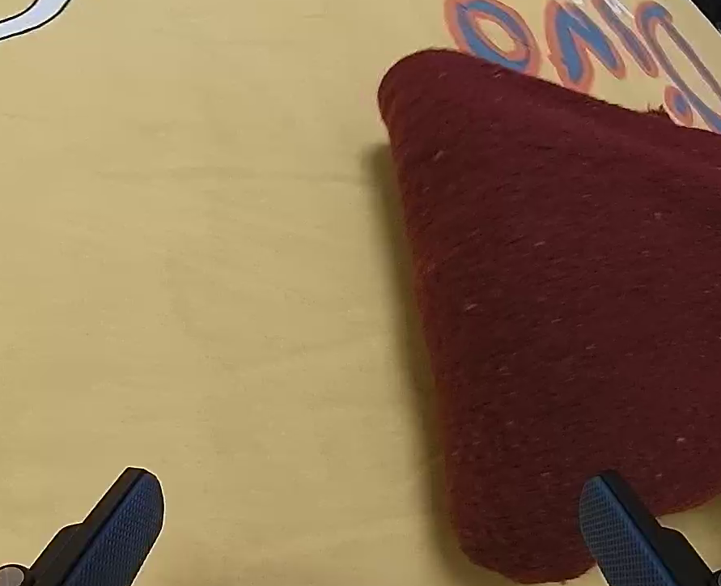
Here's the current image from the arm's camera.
Between the spot at (661, 180) and the spot at (64, 37), the greater distance from the camera belongs to the spot at (64, 37).
In this image, the depth of the spot at (539, 416) is roughly 0.17 m.
The image puts the spot at (246, 114) at a depth of 0.27 m.
The z-distance from the camera to the spot at (150, 103) is 0.26 m.
Seen from the camera, the spot at (96, 392) lies at a depth of 0.20 m.
